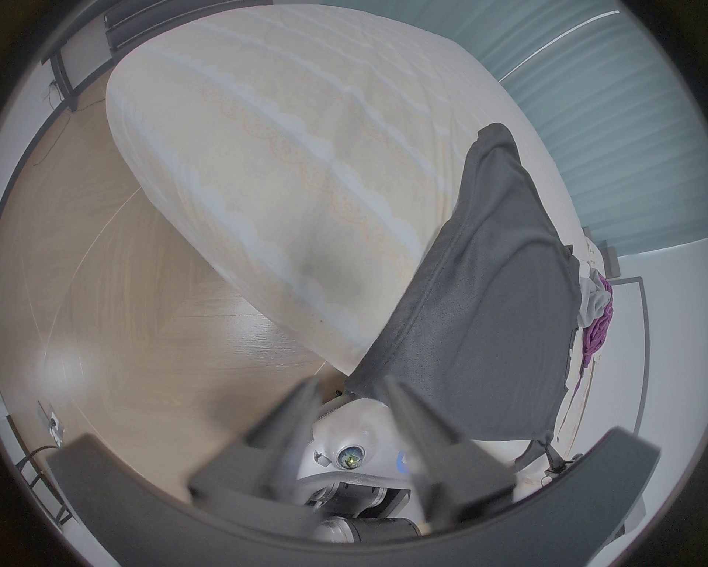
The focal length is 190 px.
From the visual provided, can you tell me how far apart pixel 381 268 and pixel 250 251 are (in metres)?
0.08

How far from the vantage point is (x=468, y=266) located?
0.15 metres

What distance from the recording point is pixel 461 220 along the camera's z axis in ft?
0.50

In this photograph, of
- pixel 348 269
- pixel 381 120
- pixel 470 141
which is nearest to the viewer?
pixel 348 269

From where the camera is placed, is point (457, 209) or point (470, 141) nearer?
point (457, 209)

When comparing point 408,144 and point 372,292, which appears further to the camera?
point 408,144

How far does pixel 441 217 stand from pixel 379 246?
2.76 inches

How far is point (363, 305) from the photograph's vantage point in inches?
4.78

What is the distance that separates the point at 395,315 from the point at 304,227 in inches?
3.22

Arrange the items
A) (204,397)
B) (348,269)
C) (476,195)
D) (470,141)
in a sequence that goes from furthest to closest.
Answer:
(204,397), (470,141), (476,195), (348,269)

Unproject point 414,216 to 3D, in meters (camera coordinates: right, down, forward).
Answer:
(0.047, -0.051, 0.138)

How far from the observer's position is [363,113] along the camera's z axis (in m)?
0.13

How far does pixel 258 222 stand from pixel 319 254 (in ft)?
0.14

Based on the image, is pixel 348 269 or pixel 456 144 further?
pixel 456 144

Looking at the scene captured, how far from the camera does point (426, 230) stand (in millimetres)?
141

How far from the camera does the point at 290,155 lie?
106 millimetres

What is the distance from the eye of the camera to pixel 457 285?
0.15 metres

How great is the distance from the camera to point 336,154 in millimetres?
117

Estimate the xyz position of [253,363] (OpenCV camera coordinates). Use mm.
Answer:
(-262, 209, 443)

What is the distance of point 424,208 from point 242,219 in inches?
5.21

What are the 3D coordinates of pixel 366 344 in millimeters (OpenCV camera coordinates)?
(9, 41, 127)

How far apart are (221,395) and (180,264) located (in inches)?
14.37

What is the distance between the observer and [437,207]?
149mm
